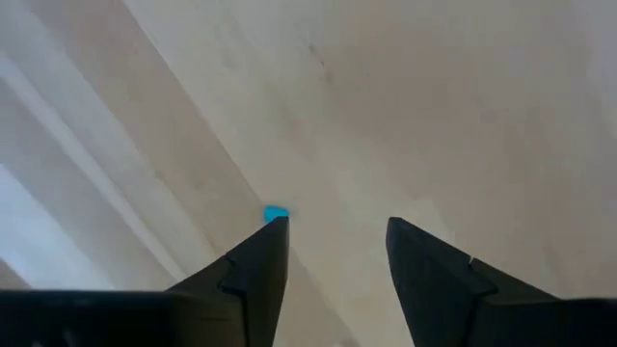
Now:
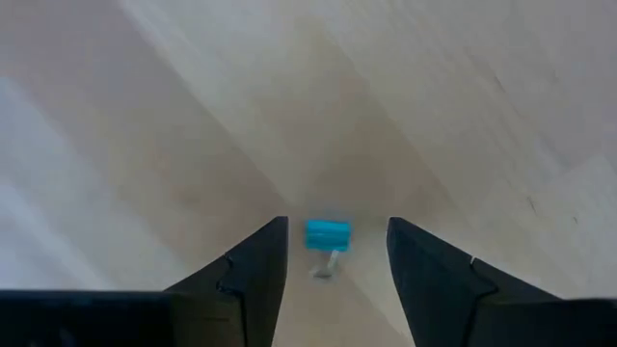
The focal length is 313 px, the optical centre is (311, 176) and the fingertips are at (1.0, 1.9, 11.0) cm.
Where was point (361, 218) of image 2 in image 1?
[299, 209]
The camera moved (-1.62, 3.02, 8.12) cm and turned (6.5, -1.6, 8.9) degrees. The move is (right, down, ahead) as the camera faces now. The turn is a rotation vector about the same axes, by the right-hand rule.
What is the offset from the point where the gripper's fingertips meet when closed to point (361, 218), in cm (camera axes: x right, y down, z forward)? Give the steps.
Match in image 1: (299, 209)
Lens distortion: small
Corrected for the turn = (299, 209) rotated by (-6.5, 1.6, -8.9) degrees = (316, 246)
Parallax in x = 316 - 361 = -45 px
Pixels from centre = 316 - 311 = 5 px
Depth = (focal length * move right - pixels from centre * move ahead) / parallax = (313 * (-1.62) - 5 * 8.12) / (-45) = (-507.06 - 40.6) / (-45) = -547.66 / (-45) = 12.2 cm
Right of the camera = (x - centre x) * depth / focal length = (361 - 311) * 12.2 / 313 = 1.9 cm
Down from the camera = (y - centre y) * depth / focal length = (218 - 176) * 12.2 / 313 = 1.6 cm
From the fingertips = (right, down, depth) - fingertips = (1.9, 1.6, 12.2) - (1.0, 1.9, 11.0) = (0.9, -0.3, 1.2) cm
Between the fingers? maybe
